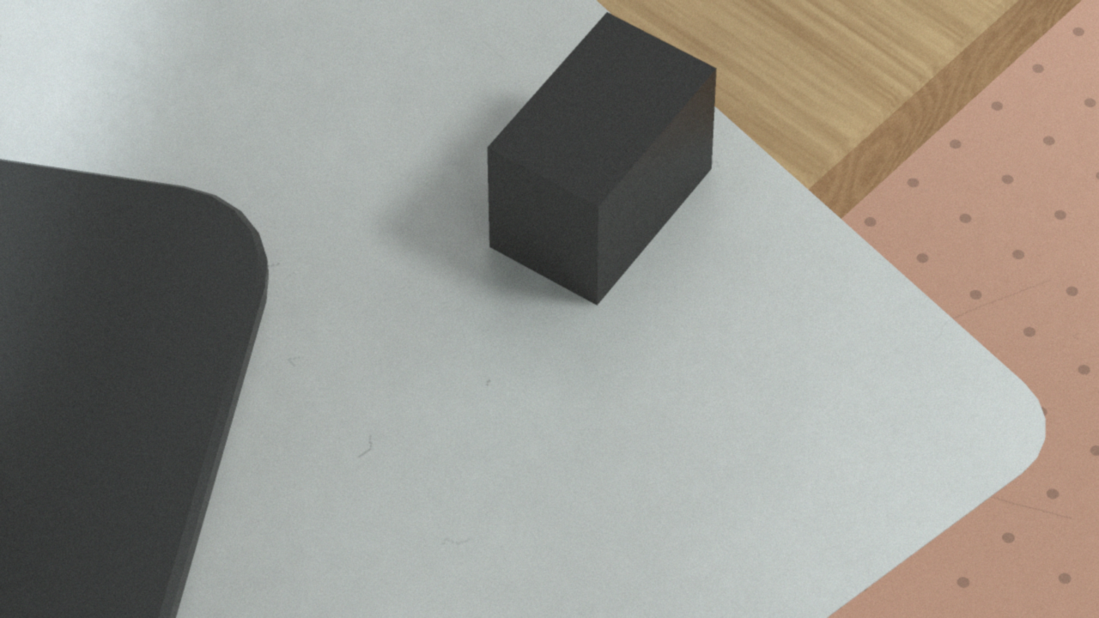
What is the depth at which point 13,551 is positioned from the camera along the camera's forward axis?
891 millimetres

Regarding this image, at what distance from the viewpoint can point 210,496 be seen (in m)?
0.91

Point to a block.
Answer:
(601, 157)

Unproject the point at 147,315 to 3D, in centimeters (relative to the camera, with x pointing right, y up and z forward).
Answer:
(-9.3, -0.1, 92.9)

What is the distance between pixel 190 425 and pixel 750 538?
0.425 feet

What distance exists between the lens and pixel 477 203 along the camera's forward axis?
3.154ft

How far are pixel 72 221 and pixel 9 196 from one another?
1.7 cm

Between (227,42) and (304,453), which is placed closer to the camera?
(304,453)

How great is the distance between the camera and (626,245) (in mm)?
941

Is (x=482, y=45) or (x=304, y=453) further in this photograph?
(x=482, y=45)

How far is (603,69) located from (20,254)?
0.14 m

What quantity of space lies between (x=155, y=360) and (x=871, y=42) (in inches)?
7.86

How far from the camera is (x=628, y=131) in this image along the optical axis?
0.93 meters

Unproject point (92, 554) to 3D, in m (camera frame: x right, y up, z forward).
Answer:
(-0.101, -0.054, 0.890)

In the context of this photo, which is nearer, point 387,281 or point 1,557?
point 1,557

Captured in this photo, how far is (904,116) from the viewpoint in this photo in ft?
3.24

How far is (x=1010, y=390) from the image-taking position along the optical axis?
929 mm

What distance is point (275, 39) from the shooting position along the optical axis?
992 millimetres
